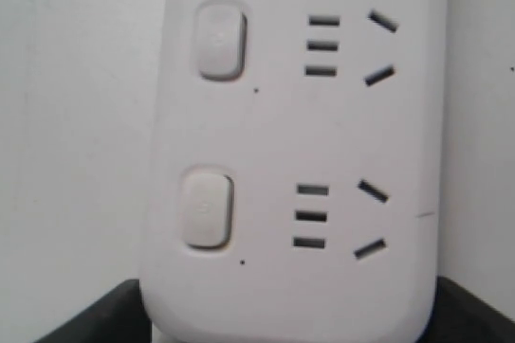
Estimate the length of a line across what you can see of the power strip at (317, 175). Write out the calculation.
Actual size ≈ 6.9 cm
Opposite edges: (153, 169), (438, 180)
Apparent size = √((438 − 153)² + (180 − 169)²) = 285 px
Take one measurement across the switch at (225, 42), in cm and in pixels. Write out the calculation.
Actual size ≈ 1.3 cm
Opposite edges: (195, 41), (244, 43)
Apparent size = √((244 − 195)² + (43 − 41)²) = 49 px
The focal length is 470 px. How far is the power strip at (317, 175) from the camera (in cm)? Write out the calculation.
Depth = focal length × actual size / apparent size = 470 × 6.9 / 285 = 11.4 cm
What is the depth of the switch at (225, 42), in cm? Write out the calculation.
Depth = focal length × actual size / apparent size = 470 × 1.3 / 49 = 12.5 cm
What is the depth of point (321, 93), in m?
0.114
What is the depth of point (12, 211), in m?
0.144
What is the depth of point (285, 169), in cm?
11.2
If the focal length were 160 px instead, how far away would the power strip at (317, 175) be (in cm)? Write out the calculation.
Depth = focal length × actual size / apparent size = 160 × 6.9 / 285 = 3.9 cm
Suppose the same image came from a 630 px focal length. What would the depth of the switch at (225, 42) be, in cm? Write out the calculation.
Depth = focal length × actual size / apparent size = 630 × 1.3 / 49 = 16.7 cm
